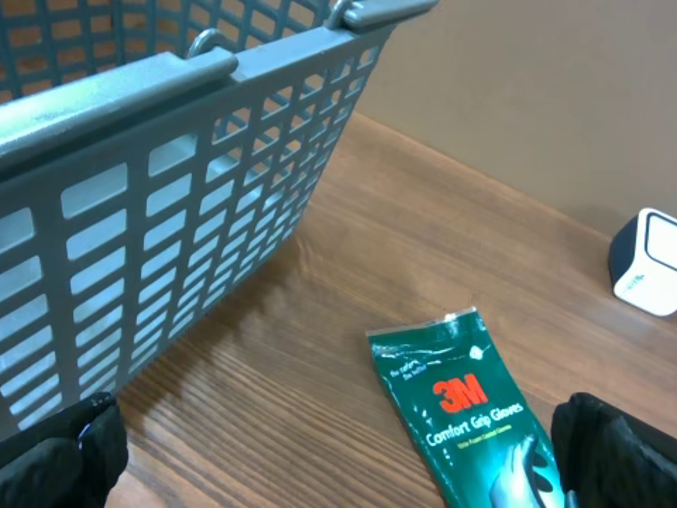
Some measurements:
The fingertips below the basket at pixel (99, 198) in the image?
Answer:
Yes.
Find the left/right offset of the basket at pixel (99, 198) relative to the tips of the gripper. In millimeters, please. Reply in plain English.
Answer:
I need to move sideways to line up with the basket at pixel (99, 198), and the move is 90 millimeters left.
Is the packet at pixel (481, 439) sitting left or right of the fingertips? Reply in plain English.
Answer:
Relative to my fingers, the packet at pixel (481, 439) is on my right.
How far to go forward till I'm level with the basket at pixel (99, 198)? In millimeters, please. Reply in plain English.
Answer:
Ignoring sideways offset, the basket at pixel (99, 198) is ahead of the fingertips along the gripper's pointing direction by 90 millimeters.
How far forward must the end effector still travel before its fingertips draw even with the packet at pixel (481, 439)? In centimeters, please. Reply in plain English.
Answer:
Moving straight along its axis, the tool tip reaches the level of the packet at pixel (481, 439) after 21.4 centimeters.
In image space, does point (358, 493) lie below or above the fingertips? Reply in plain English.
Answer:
In the image, point (358, 493) is below the fingertips.
